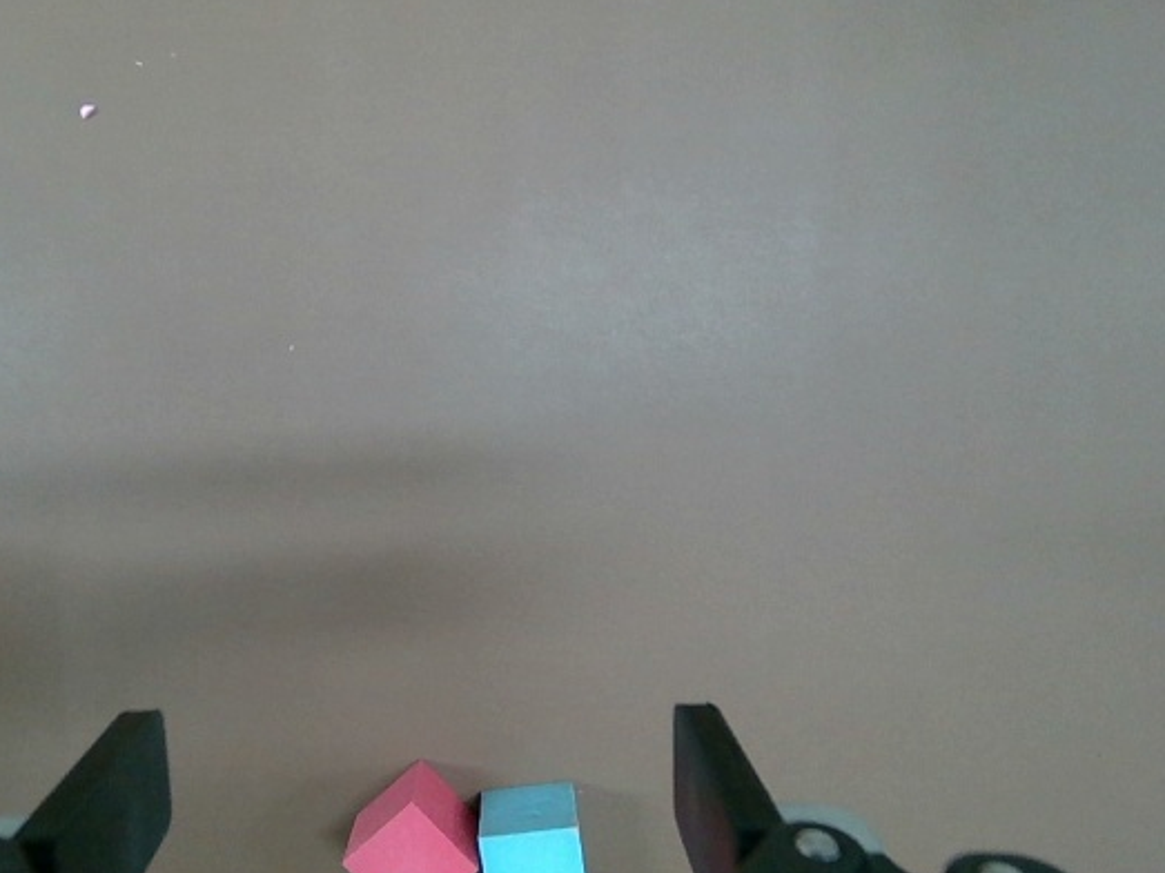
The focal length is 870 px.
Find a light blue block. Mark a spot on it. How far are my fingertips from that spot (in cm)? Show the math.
Where the fingertips would meet: pixel (422, 718), depth ≈ 16.4 cm
Light blue block: pixel (533, 851), depth ≈ 51.9 cm
Ahead = object depth - fingertip depth = 51.9 - 16.4 = 35.5 cm
Right of the fingertips ≈ 4.3 cm
Down from the fingertips ≈ 21.2 cm
Straight-line distance = √(ahead² + right² + down²) = √(35.5² + 4.3² + 21.2²) = 41.6 cm
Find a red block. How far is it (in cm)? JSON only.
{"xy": [410, 847], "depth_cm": 51.8}
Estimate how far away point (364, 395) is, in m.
0.56
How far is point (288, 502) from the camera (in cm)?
56.5
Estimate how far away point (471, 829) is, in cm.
54.9
